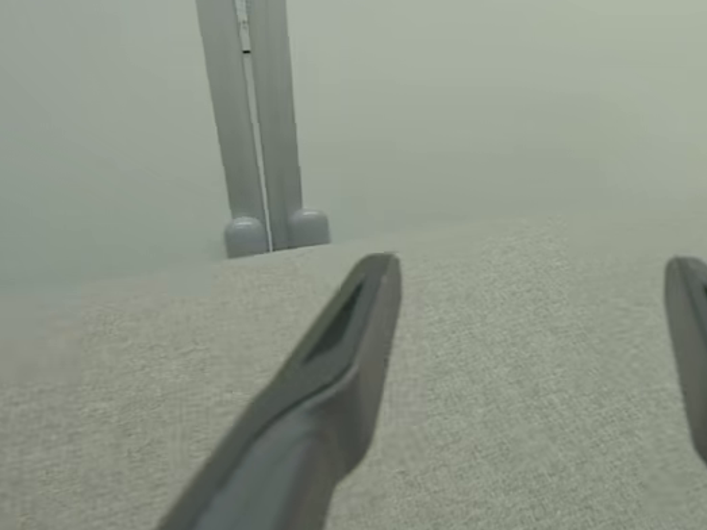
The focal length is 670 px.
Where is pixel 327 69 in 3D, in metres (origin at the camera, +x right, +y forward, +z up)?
(-0.025, 0.692, 0.200)

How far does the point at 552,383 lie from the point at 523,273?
10.2 centimetres

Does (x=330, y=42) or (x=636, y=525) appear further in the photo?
(x=330, y=42)

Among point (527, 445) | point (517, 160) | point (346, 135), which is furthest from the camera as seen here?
point (517, 160)

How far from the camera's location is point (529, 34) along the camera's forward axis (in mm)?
720

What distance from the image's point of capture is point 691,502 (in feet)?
0.76

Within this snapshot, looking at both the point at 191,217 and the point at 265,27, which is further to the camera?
the point at 191,217

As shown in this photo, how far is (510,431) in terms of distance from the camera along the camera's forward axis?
26.9cm

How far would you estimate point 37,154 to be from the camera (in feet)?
2.19

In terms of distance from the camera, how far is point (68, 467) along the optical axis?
280 millimetres

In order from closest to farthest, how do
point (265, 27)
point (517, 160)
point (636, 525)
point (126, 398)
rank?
1. point (636, 525)
2. point (126, 398)
3. point (265, 27)
4. point (517, 160)

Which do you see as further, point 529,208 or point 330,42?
point 529,208

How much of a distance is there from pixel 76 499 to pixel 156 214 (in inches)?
19.23

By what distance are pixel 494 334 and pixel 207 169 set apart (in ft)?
1.51

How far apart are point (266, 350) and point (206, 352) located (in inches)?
1.10

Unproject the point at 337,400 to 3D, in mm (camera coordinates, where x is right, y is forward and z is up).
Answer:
(-2, 81, -16)

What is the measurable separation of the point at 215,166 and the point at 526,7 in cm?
37.4

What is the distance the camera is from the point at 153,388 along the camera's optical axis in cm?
31.5

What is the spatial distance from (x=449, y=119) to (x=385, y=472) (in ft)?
1.82

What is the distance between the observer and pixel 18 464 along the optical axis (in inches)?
11.20

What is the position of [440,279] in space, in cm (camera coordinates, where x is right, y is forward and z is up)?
(5.0, 38.2, -0.8)

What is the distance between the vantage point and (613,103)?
79.2 centimetres

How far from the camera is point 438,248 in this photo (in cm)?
42.2
